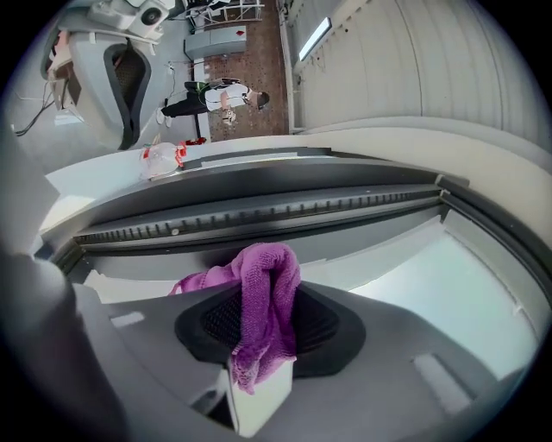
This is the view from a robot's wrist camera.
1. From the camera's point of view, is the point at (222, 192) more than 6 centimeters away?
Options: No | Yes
Yes
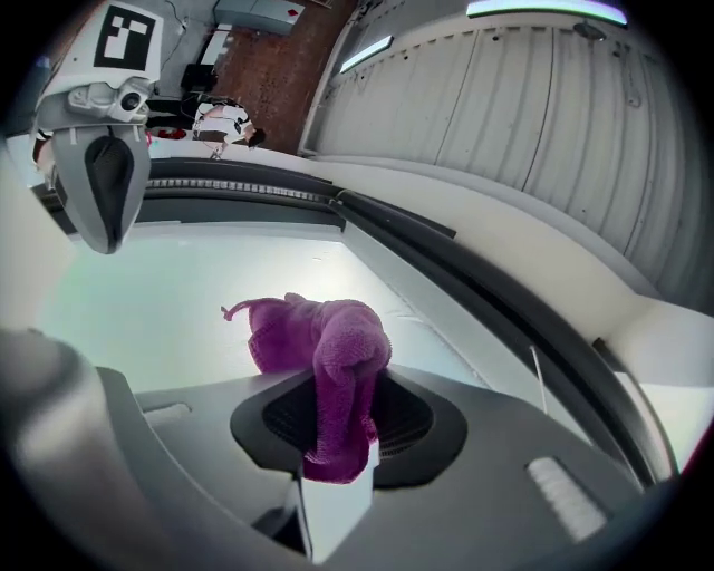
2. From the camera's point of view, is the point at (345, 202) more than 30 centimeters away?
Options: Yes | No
Yes
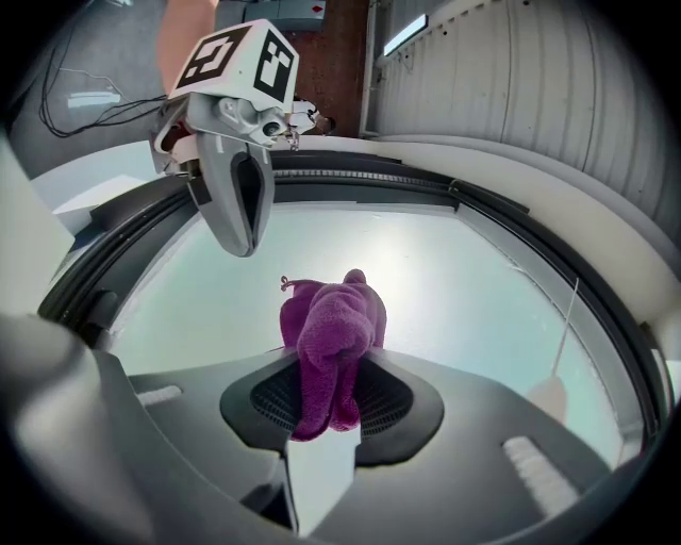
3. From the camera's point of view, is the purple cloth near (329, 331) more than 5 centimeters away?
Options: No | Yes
Yes
